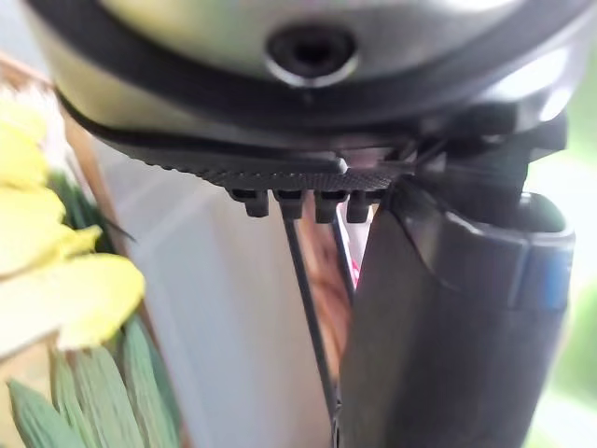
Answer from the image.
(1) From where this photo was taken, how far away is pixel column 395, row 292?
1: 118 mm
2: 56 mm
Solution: 2
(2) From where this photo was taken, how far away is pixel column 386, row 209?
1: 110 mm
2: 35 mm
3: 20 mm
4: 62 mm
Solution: 4
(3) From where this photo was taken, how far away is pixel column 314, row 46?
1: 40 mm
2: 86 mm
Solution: 1
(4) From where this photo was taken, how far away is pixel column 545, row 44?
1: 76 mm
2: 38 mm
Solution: 2
